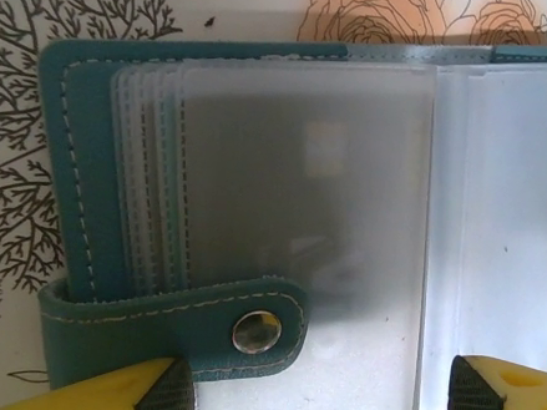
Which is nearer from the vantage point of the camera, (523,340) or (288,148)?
(288,148)

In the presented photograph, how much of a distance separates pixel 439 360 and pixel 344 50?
8.4cm

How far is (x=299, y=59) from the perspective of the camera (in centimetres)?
9.4

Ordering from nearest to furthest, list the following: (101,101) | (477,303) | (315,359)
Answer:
(101,101) < (315,359) < (477,303)

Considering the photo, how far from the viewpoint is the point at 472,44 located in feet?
0.390

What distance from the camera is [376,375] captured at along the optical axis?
0.107m

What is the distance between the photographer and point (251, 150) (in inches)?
3.40

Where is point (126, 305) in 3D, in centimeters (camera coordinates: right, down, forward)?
(-2.4, 1.7, 8.2)

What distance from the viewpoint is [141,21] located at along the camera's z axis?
0.088 meters

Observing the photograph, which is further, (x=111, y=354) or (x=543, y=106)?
(x=543, y=106)

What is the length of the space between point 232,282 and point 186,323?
0.036ft

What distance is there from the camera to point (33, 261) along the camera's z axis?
0.295 ft

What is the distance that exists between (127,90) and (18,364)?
0.055m

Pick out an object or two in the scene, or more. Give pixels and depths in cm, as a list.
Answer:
- card holder (82, 176): 8.1 cm

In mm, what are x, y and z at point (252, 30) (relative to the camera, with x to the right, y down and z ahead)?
(-4, -35, 97)

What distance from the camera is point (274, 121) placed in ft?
0.284

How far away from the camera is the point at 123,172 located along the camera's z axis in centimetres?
8.2

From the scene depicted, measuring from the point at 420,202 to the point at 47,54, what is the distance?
0.075 metres
